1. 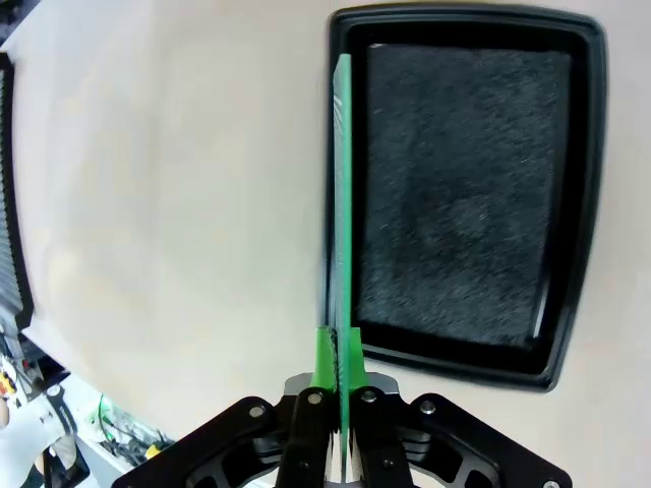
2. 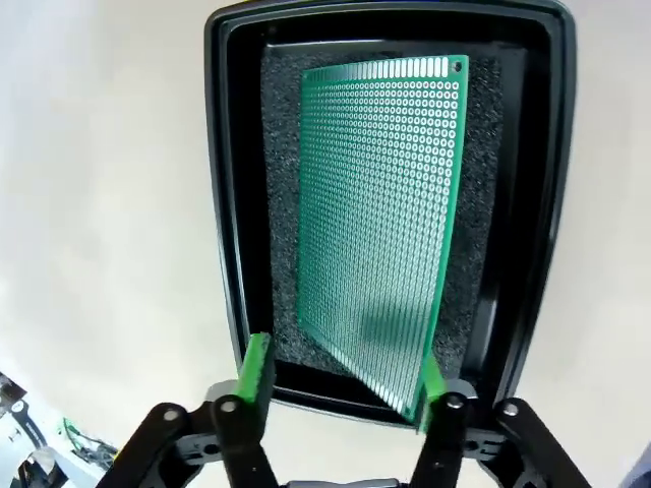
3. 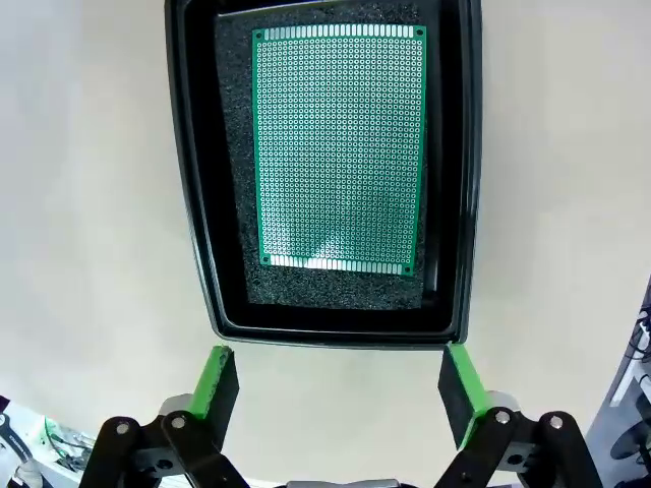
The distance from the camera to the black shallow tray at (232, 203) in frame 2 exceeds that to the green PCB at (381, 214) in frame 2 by 4 centimetres.
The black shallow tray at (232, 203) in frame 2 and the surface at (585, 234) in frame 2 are 16 centimetres apart.
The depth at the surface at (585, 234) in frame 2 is 14 centimetres.
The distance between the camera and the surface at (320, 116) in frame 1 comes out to 21 centimetres.
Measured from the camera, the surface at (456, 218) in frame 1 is 18 centimetres away.
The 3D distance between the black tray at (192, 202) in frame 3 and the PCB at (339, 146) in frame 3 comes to 8 centimetres.
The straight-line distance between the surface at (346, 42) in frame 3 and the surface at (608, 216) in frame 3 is 17 centimetres.
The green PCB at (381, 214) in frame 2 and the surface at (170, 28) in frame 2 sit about 15 centimetres from each other.
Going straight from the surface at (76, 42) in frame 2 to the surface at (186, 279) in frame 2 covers 18 centimetres.
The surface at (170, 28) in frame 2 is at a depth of 16 centimetres.
